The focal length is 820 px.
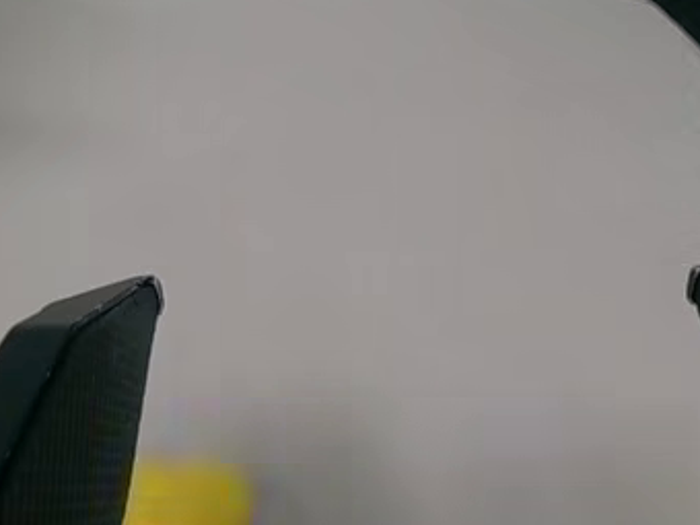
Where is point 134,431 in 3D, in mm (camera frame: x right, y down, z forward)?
(-26, 20, 99)

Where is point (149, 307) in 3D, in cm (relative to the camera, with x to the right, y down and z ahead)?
(-2.5, 0.6, 10.3)

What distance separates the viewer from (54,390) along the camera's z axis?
0.070 meters

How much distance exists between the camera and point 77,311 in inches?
3.32

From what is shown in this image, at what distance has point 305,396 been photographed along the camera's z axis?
0.185 m

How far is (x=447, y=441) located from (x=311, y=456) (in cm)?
3.2

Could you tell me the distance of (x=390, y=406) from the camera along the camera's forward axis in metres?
0.189

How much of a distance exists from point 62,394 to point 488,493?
0.123 metres

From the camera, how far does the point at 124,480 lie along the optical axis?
0.306ft

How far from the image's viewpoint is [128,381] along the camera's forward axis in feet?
0.307

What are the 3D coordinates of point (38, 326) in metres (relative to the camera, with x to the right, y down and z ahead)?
(-0.031, 0.006, 0.080)

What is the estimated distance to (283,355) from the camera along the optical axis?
0.632ft

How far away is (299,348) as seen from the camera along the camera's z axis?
0.196m

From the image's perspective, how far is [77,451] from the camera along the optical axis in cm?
7.6

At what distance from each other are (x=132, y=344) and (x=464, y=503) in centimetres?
10.0
